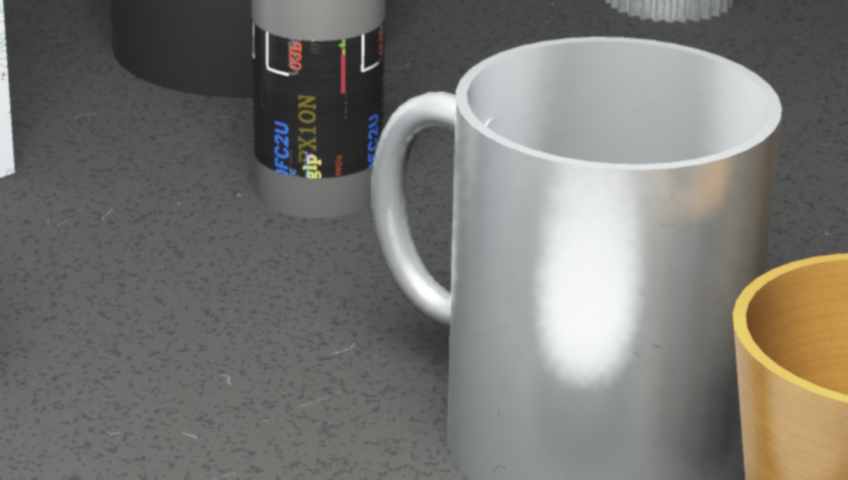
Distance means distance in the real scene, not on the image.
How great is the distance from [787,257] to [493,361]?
0.181 metres

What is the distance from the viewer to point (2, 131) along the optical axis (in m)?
0.819

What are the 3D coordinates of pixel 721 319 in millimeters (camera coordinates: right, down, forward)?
(78, 21, 625)

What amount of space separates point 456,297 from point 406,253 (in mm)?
51

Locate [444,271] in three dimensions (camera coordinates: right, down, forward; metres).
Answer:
(0.007, 0.010, 0.771)

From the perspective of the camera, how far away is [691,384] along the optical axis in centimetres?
62.9

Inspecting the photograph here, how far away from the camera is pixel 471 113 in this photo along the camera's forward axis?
623mm

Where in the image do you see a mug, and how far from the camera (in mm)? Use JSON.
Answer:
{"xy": [592, 255], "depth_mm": 606}

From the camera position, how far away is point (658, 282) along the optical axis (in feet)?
2.002

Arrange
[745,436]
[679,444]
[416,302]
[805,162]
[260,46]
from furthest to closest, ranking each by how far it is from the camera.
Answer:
[805,162] > [260,46] > [416,302] > [679,444] > [745,436]

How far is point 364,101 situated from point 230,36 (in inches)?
4.21

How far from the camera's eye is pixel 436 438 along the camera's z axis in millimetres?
681

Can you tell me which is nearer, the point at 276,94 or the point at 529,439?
the point at 529,439

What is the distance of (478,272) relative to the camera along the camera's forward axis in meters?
0.631

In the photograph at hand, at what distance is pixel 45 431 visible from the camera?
681 millimetres

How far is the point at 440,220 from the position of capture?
0.804m

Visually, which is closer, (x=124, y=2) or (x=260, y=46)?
(x=260, y=46)

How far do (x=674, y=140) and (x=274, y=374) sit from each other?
0.139 metres
